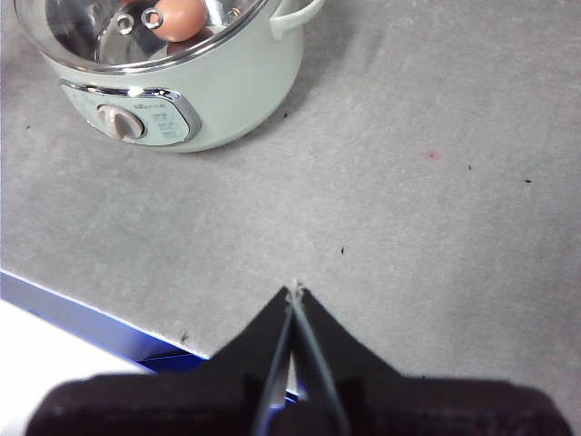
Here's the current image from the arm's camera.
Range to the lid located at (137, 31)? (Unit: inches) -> About 16.5in
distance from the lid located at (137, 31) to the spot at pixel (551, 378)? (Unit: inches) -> About 19.2in
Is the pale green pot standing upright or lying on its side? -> Standing upright
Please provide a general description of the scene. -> A pale green pot with a control dial on its front and a clear top stands at the upper left of a grey surface, with a brownish-orange, egg-like object visible at its top. The rest of the surface is largely empty. A dark gripper extends into view from the bottom edge, and a white area with a blue border appears at the lower left.
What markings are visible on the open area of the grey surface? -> Small dark specks and a reddish spot
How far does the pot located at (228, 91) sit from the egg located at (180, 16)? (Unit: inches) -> About 3.7in
